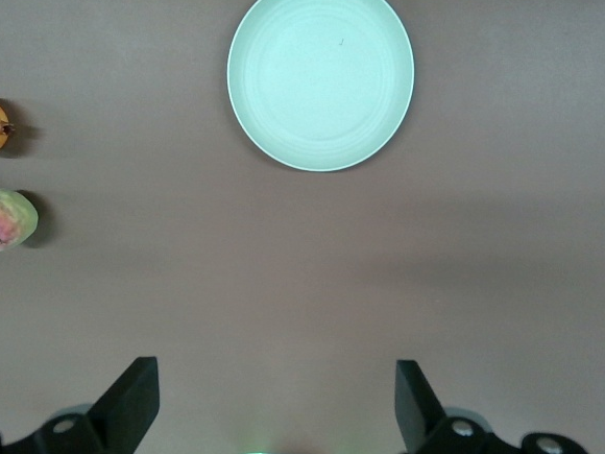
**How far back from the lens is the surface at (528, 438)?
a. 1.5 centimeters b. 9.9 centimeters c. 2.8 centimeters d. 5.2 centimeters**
b.

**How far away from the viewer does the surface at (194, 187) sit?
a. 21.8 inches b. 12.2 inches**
a.

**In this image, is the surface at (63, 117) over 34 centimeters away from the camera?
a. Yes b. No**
a.

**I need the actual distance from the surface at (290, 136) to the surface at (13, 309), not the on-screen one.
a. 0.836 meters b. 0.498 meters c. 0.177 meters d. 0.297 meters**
b.

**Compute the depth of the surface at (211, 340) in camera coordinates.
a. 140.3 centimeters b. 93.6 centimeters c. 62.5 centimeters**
c.

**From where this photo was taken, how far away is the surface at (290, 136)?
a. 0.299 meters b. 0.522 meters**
b.

